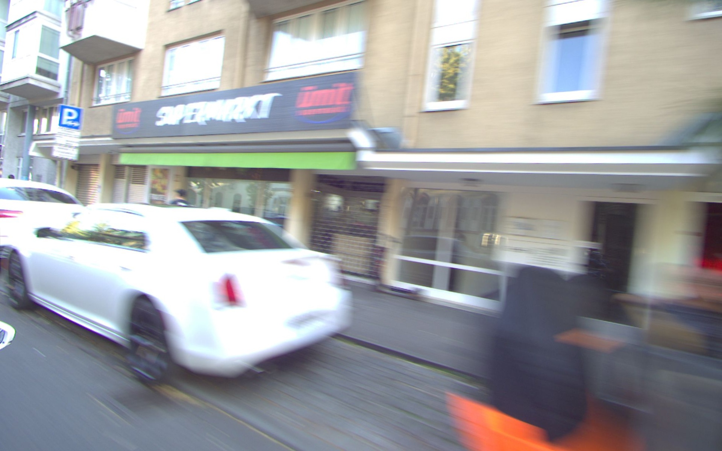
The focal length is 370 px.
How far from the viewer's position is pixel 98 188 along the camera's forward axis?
14.4 metres

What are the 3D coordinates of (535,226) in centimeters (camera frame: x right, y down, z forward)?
(302, -15, 649)

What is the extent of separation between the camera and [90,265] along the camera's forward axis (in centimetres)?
371

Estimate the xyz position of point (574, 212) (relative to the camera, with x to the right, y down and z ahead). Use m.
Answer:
(3.53, -0.37, 6.18)

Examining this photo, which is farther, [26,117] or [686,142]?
[26,117]

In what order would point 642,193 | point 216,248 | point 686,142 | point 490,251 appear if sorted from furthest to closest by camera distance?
point 490,251 > point 642,193 > point 216,248 > point 686,142

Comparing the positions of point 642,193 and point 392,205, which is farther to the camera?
point 392,205

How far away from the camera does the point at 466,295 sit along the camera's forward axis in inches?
279

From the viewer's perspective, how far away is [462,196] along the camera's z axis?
851 cm

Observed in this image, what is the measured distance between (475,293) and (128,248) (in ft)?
22.7

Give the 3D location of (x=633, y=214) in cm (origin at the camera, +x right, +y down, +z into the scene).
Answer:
(707, -53, 971)

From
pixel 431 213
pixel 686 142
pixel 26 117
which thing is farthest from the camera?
pixel 26 117

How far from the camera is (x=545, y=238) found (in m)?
6.39

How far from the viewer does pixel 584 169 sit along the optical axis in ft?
16.6

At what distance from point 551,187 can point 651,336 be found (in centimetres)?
430

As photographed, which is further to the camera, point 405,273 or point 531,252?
point 405,273

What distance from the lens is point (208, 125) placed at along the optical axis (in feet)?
29.6

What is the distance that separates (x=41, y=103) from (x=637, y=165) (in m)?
23.6

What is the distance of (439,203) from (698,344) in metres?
6.92

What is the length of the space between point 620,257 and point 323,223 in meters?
8.75

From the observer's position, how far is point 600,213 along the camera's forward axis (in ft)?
36.7

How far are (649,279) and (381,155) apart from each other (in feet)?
15.1

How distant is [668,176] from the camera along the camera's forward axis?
15.1 feet
